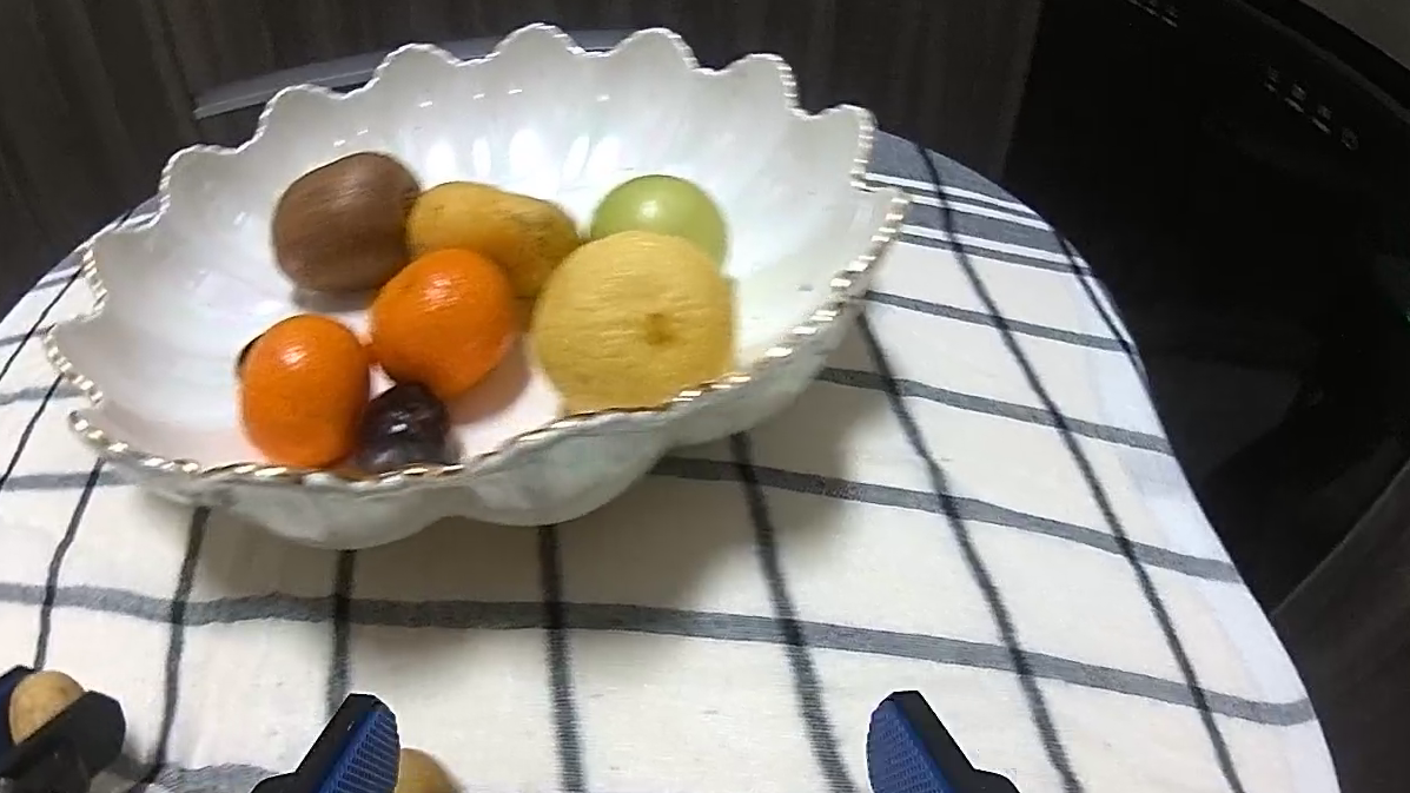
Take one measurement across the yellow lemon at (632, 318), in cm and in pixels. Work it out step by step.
Actual span ≈ 5.1 cm
Endpoints: (531, 325), (732, 313)
Span in pixels = √((732 - 531)² + (325 - 313)²) = 201 px
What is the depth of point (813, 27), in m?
0.633
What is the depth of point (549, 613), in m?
0.187
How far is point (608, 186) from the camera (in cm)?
29.5
